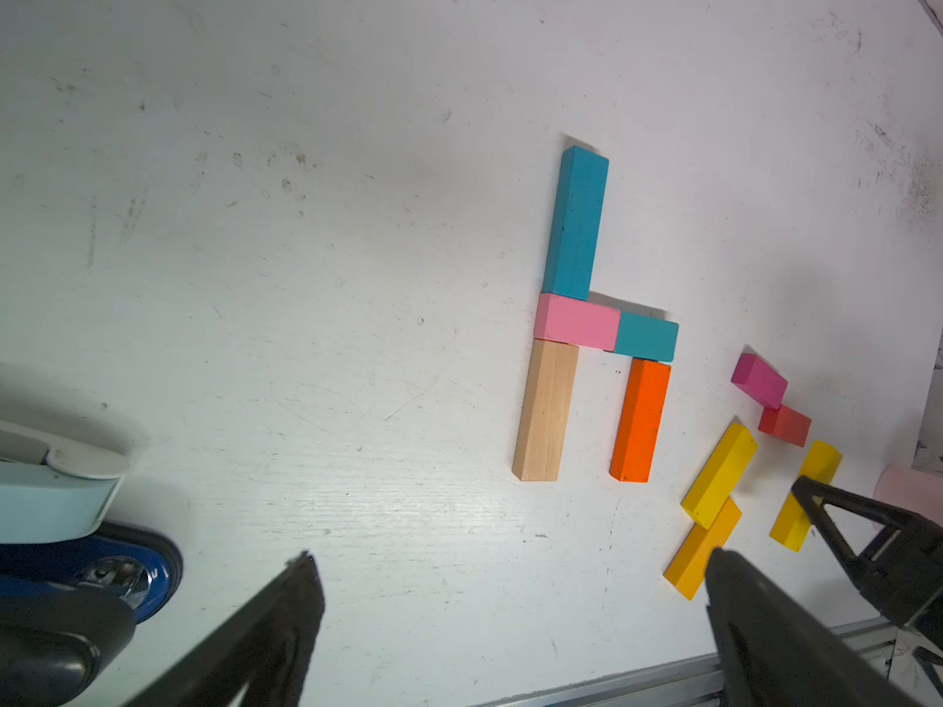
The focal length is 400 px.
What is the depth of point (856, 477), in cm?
49.8
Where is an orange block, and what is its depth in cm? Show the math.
Pixel: (646, 393)
Opposite edges: (627, 481), (652, 361)
Apparent size = √((652 - 627)² + (481 - 361)²) = 123 px
Real size ≈ 9.0 cm
Distance from the camera = focal length × real size / apparent size = 400 × 9.0 / 123 = 29.3 cm
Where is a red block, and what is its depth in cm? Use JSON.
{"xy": [783, 423], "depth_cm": 38.8}
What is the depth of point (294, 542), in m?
0.22
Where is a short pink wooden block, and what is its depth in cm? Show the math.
Pixel: (575, 322)
Opposite edges: (573, 344), (581, 301)
Apparent size = √((581 - 573)² + (344 - 301)²) = 44 px
Real size ≈ 2.8 cm
Distance from the camera = focal length × real size / apparent size = 400 × 2.8 / 44 = 25.5 cm
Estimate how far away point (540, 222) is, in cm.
26.4
